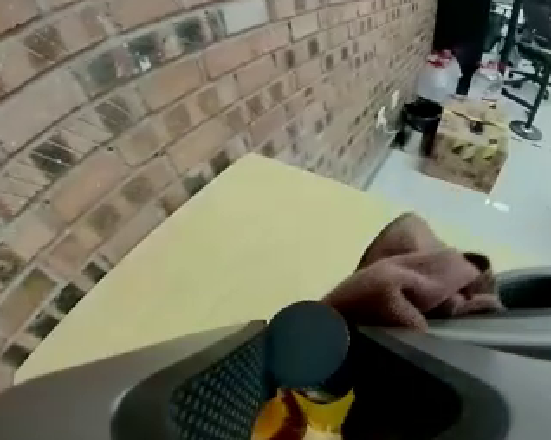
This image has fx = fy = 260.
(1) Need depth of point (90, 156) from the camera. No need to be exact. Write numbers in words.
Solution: Three hundred twenty-two millimetres.
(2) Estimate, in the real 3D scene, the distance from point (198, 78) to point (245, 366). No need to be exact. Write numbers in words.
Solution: Four hundred forty-one millimetres.
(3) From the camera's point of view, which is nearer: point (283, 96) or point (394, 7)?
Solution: Point (283, 96).
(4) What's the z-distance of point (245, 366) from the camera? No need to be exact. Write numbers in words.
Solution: Eighty-two millimetres.
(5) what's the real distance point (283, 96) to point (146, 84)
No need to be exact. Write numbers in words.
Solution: Three hundred thirty-four millimetres.
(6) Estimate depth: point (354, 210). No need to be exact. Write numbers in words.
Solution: Three hundred ninety-one millimetres.
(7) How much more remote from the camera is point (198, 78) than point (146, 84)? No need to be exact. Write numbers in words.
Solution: Sixty-one millimetres.
